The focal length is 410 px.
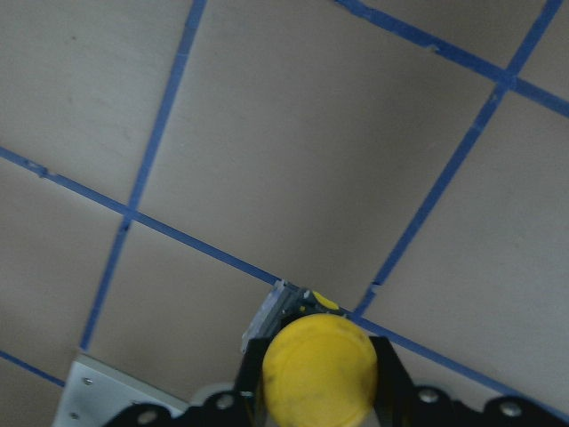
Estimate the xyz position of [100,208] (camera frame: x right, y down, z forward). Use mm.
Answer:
(-172, -5, 381)

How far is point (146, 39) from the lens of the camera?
0.327 m

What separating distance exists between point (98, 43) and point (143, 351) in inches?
11.69

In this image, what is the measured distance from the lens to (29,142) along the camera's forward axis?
0.367 metres

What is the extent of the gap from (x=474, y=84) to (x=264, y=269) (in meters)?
0.230

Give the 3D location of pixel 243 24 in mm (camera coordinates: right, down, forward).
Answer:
(-33, -144, 314)

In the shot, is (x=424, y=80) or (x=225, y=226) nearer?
(x=424, y=80)

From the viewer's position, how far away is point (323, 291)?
0.382 m

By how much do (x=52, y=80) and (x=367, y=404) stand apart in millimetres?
354

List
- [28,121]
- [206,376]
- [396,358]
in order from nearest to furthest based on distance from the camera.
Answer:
[396,358] < [28,121] < [206,376]

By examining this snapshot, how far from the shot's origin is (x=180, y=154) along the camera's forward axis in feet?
1.163

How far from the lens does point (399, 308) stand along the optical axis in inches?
14.89

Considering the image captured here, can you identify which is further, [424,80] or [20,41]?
[20,41]

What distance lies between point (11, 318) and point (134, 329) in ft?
0.454

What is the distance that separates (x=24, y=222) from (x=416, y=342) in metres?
0.390

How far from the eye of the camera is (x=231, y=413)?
107 millimetres

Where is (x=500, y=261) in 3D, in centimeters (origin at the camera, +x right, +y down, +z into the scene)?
(18.2, 4.0, 35.1)

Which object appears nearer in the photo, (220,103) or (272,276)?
(220,103)

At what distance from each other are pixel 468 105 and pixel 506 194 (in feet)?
0.260

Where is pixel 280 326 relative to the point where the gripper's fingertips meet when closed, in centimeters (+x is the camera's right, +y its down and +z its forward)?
(-1.4, -0.7, 2.5)

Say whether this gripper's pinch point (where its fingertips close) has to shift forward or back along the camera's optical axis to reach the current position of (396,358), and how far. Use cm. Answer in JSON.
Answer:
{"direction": "back", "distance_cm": 2.3}

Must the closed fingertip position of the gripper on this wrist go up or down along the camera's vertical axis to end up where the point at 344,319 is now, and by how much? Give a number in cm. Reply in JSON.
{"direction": "up", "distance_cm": 2.2}

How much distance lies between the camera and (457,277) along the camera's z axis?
14.23 inches

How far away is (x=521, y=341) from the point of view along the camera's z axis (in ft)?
1.227

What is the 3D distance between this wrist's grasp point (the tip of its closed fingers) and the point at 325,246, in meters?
0.210

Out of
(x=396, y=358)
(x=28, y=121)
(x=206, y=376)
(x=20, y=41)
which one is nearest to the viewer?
(x=396, y=358)

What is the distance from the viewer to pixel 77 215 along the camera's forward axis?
38.6cm
